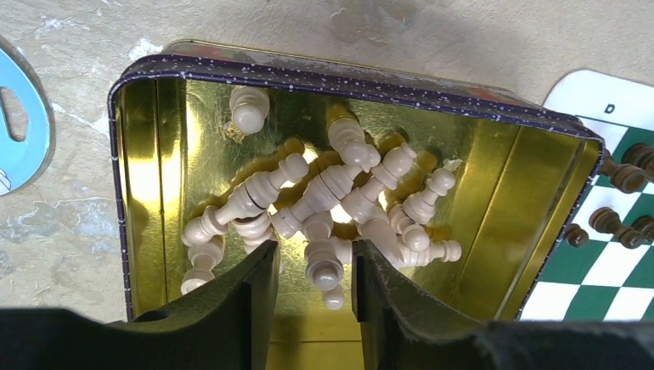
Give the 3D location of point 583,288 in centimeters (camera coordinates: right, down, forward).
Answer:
(18.0, 7.2, 24.8)

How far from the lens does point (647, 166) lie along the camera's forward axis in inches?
7.31

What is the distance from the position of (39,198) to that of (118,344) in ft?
0.54

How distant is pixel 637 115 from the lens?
0.617ft

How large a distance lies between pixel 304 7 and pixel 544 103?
0.413 feet

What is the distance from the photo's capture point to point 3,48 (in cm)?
13.9

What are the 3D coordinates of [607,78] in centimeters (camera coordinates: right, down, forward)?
(14.0, -5.3, 17.6)

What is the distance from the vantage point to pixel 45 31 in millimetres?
139

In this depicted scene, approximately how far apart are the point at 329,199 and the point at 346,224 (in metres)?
0.03

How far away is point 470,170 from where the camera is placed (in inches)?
7.38

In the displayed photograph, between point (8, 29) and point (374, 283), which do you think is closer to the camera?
point (374, 283)

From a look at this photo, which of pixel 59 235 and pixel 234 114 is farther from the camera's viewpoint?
pixel 59 235

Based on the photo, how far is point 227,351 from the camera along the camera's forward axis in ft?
0.25

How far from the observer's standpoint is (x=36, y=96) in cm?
14.6

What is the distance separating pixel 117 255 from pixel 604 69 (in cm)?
26.2

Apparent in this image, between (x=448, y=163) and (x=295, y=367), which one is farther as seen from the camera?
(x=295, y=367)

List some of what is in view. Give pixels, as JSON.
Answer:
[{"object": "tin", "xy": [139, 191]}]

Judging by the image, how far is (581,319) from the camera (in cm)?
26.6
